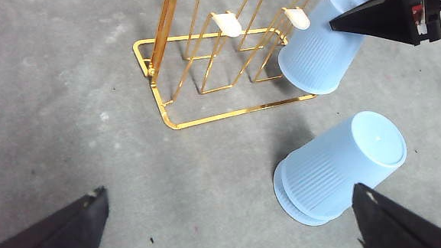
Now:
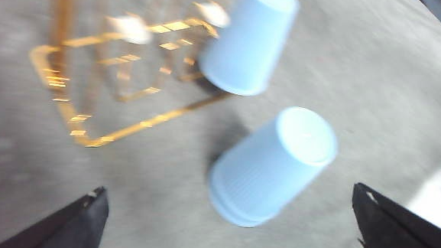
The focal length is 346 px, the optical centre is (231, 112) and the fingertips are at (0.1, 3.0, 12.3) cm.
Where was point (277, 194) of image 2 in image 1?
[343, 193]
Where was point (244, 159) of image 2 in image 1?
[313, 156]
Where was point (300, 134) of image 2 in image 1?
[372, 135]
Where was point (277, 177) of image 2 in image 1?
[345, 176]
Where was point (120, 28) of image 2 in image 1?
[219, 23]
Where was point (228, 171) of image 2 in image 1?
[294, 168]
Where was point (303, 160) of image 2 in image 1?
[374, 160]
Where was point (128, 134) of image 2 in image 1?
[206, 122]
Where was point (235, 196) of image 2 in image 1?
[299, 193]
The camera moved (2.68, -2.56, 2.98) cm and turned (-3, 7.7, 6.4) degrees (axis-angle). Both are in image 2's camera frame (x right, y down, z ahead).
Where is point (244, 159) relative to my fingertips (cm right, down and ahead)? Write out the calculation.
Same point in image 1: (313, 156)
Lens distortion: small
Without the rotation = (313, 156) rotated by (3, -7.7, -6.4) degrees = (268, 130)
Shift in y = 130 - 159 = -29 px
Pixels from centre = 130 - 112 = 18 px
Depth = (focal length * move down - pixels from centre * move ahead) / shift = (346 * (-2.56) - 18 * 2.98) / (-29) = (-885.76 - 53.64) / (-29) = -939.4 / (-29) = 32.4 cm
Right of the camera = (x - centre x) * depth / focal length = (244 - 231) * 32.4 / 346 = 1.2 cm
Down from the camera = (y - centre y) * depth / focal length = (159 - 112) * 32.4 / 346 = 4.4 cm
From the fingertips = (right, down, depth) - fingertips = (1.2, 4.4, 32.4) - (0.1, 3.0, 12.3) = (1.1, 1.4, 20.1) cm
Between the fingers? no
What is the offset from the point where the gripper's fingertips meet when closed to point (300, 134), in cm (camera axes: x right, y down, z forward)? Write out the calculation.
Same point in image 1: (372, 135)
Lens distortion: small
Without the rotation = (372, 135) rotated by (3, -7.7, -6.4) degrees = (321, 104)
Shift in y = 104 - 134 = -30 px
Pixels from centre = 104 - 112 = -8 px
Depth = (focal length * move down - pixels from centre * move ahead) / shift = (346 * (-2.56) - (-8) * 2.98) / (-30) = (-885.76 - (-23.84)) / (-30) = -861.92 / (-30) = 28.7 cm
Right of the camera = (x - centre x) * depth / focal length = (300 - 231) * 28.7 / 346 = 5.7 cm
Down from the camera = (y - centre y) * depth / focal length = (134 - 112) * 28.7 / 346 = 1.8 cm
From the fingertips = (right, down, depth) - fingertips = (5.7, 1.8, 28.7) - (0.1, 3.0, 12.3) = (5.6, -1.2, 16.4) cm
Between the fingers? no
